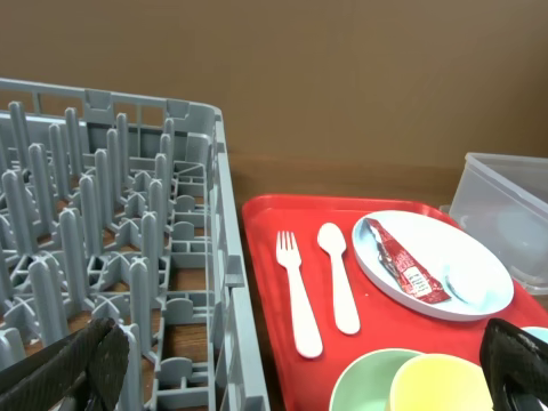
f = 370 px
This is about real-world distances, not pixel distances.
spatial distance the spot at (373, 307) to the spot at (516, 131):
61.5cm.
the spot at (3, 348) depth:
17.0cm.
the spot at (217, 208) to the spot at (493, 281) dist:
31.8cm.
range to the spot at (271, 320):
30.8cm.
depth reading for the spot at (217, 208):
31.5cm.
